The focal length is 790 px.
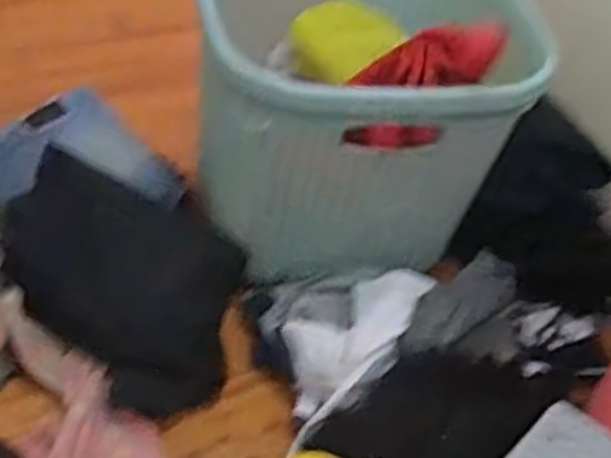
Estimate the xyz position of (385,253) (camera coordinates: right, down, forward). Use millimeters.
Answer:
(103, 34, 1067)

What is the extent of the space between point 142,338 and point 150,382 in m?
0.06

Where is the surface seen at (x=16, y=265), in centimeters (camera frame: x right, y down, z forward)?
(-34.7, 4.3, 90.9)

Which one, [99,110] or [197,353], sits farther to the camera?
[99,110]

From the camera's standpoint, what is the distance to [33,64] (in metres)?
1.39

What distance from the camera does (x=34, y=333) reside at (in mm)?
905

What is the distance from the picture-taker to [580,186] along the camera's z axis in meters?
1.16

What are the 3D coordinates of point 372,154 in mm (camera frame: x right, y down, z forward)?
(75, -84, 936)

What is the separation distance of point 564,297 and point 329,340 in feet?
1.35

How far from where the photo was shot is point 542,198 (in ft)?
3.93

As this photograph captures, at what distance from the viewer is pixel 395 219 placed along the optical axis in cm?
102.9

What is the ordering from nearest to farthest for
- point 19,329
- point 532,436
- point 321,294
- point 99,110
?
point 532,436
point 19,329
point 321,294
point 99,110

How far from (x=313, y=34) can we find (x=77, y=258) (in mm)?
454

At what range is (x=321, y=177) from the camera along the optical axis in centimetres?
94.8

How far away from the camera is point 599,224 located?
1.15m

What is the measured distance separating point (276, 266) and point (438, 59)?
0.33 meters

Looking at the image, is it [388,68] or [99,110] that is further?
[99,110]

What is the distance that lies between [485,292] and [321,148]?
257mm

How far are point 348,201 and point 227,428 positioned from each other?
31.5cm

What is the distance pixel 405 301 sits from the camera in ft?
3.20

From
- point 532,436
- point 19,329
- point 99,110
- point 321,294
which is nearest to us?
point 532,436

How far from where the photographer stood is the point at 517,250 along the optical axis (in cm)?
122.2

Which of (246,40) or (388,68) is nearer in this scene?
(388,68)
